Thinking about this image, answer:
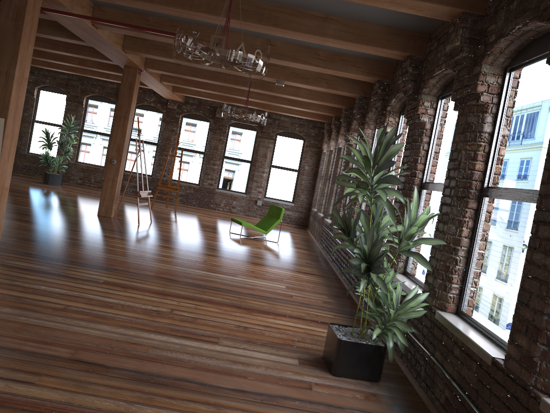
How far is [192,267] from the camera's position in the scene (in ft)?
22.1

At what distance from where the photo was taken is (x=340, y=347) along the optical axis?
3864 millimetres

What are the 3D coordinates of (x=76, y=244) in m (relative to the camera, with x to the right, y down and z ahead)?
(-2.83, 0.86, 6.78)

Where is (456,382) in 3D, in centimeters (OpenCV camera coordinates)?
(126, 137, 330)

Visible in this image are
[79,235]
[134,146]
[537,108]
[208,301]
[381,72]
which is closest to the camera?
[537,108]

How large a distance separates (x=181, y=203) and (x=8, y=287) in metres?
10.1

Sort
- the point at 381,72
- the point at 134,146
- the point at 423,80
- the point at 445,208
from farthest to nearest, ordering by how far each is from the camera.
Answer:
the point at 134,146 > the point at 381,72 > the point at 423,80 > the point at 445,208

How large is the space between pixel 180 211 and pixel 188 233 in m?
3.54

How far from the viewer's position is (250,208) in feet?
48.0

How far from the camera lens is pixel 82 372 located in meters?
3.15

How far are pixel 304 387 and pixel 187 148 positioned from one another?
38.8 ft

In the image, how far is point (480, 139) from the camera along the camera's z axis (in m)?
3.81

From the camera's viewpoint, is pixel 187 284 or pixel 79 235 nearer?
pixel 187 284

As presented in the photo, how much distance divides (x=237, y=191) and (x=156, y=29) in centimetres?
893

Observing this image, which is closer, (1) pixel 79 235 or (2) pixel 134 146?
(1) pixel 79 235

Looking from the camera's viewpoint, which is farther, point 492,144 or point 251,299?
point 251,299

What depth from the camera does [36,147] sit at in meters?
14.6

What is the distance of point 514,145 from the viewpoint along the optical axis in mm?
3505

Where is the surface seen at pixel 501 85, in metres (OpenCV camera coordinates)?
(1.81, -0.79, 3.79)

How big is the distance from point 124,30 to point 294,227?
29.2 ft

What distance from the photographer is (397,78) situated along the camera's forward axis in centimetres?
648

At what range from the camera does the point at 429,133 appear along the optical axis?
526cm

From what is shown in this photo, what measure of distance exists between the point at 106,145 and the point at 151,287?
1029 centimetres
